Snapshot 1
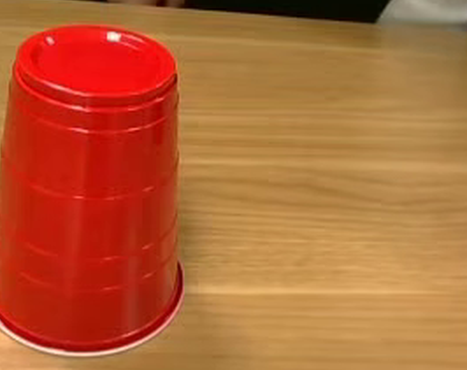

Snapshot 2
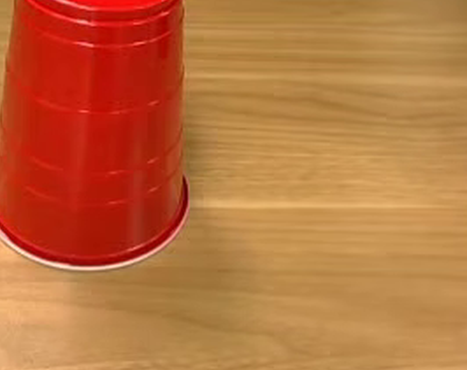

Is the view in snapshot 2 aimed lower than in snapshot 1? yes
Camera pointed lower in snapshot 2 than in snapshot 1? yes
